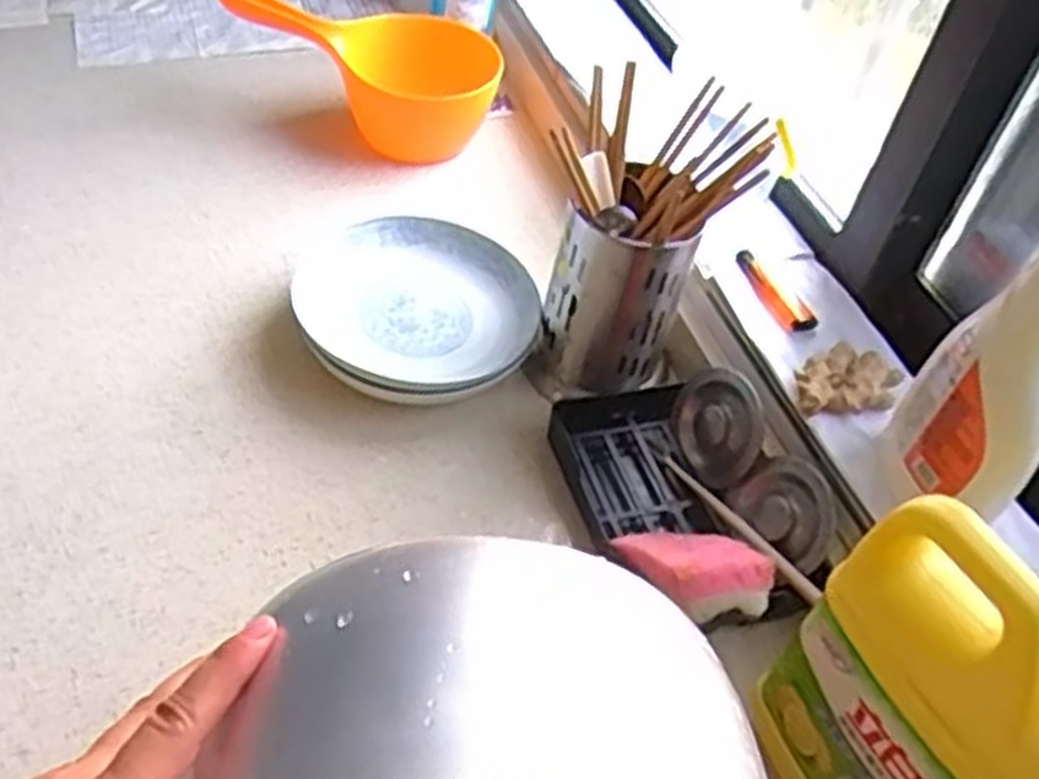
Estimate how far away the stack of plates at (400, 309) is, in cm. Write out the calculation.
Edges: (290, 303), (542, 304)
Actual size ~ 20.1 cm
Size in pixels = sqrt((542 - 290)**2 + (304 - 303)**2) = 252 px
Focal length ~ 990 px
Distance = focal length * actual size / size in pixels = 990 * 20.1 / 252 = 79.0 cm
